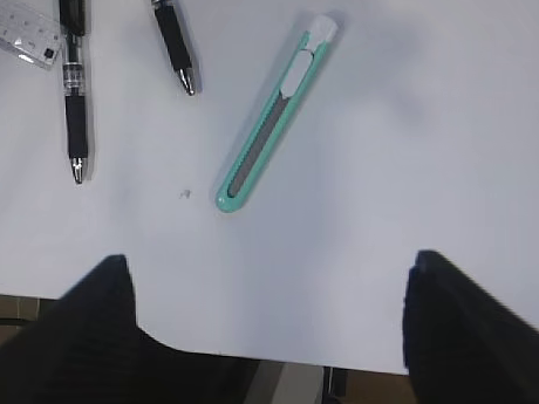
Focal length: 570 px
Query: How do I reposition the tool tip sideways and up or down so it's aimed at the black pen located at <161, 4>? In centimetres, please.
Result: Shift 5.7 cm to the left and 1.0 cm up.
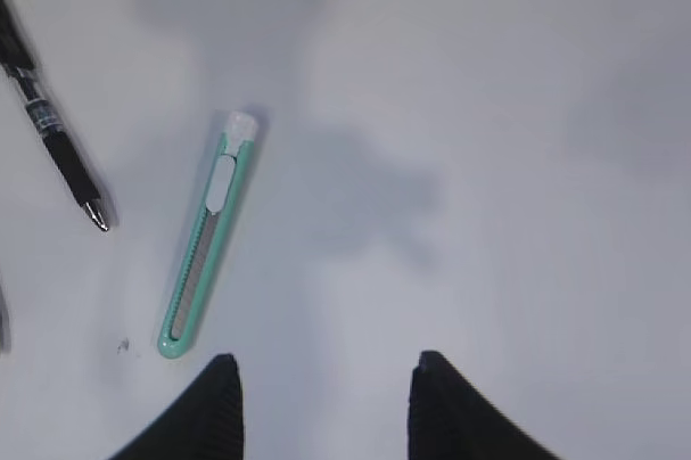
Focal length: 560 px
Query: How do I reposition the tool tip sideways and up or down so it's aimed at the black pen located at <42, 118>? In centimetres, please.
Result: Shift 13.6 cm to the left and 1.7 cm up.
